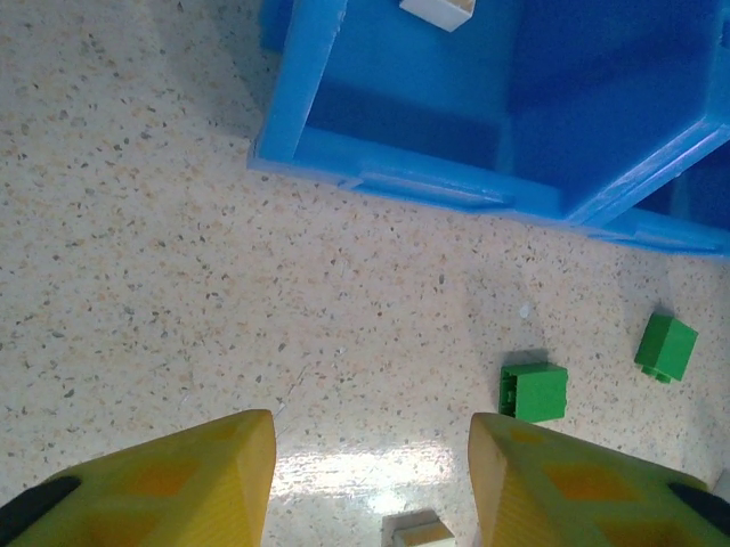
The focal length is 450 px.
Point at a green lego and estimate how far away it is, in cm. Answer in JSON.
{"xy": [667, 342], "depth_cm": 30.3}
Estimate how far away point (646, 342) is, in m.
0.312
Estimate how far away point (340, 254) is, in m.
0.227
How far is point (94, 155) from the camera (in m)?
0.183
